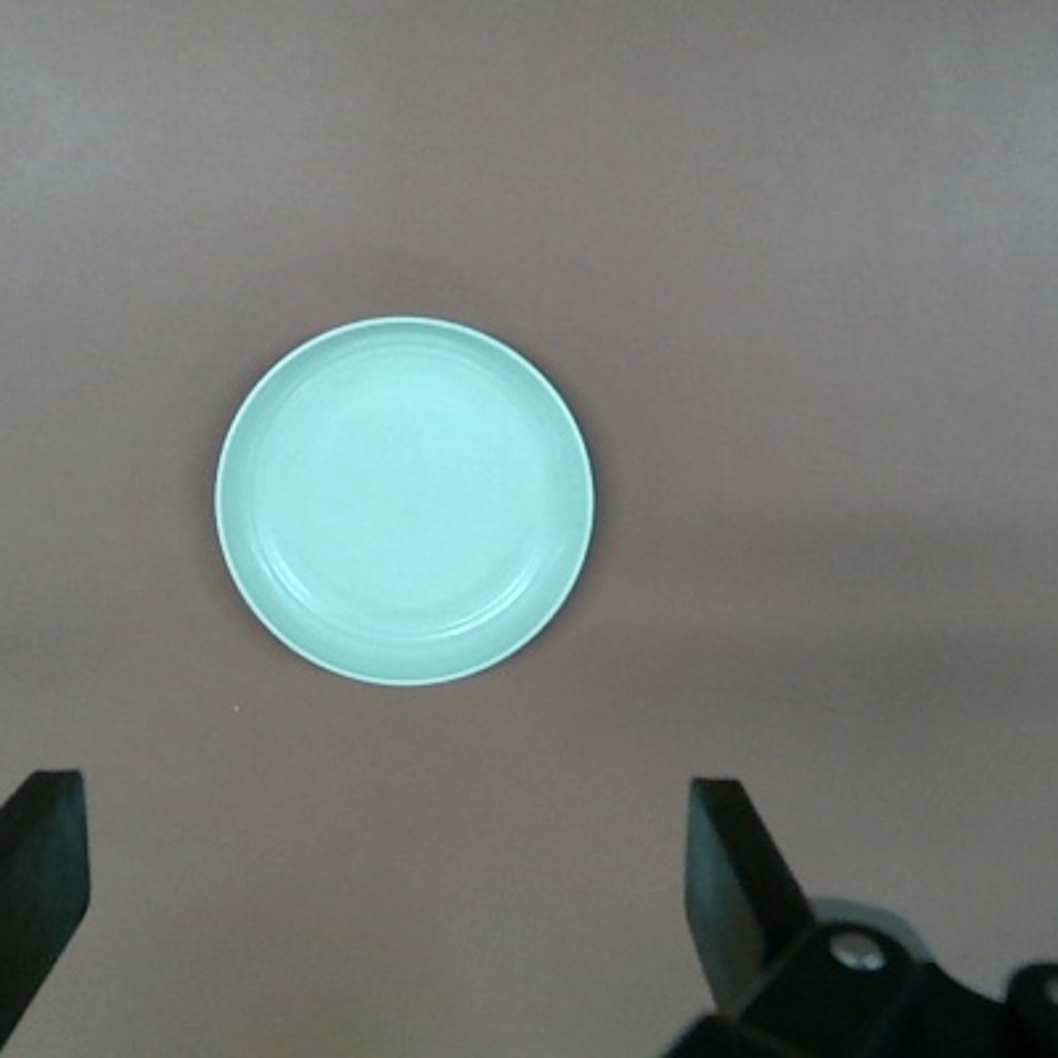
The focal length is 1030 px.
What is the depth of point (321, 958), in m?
0.603
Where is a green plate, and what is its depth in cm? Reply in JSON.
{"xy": [406, 503], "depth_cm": 56.0}
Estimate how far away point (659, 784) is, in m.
0.586
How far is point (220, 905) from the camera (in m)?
0.599
